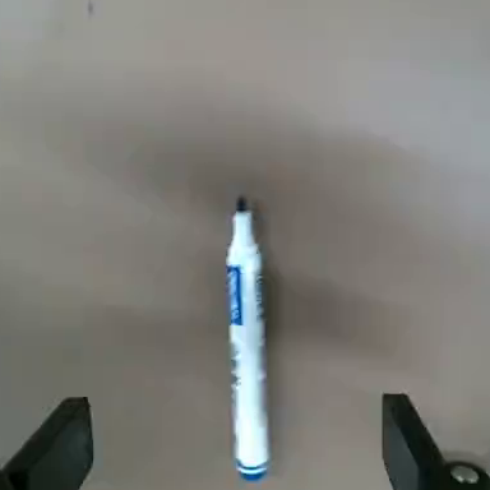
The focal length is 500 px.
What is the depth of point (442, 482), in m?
0.093
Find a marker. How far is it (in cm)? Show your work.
Position in the image: (250, 447)
Endpoints: (240, 198), (252, 480)
Span in the image = √((252 - 240)² + (480 - 198)²) = 282 px
Real span ≈ 13.8 cm
Distance = focal length × real span / span in the image = 500 × 13.8 / 282 = 24.5 cm
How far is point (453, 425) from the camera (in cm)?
23.0
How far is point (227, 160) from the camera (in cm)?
23.1
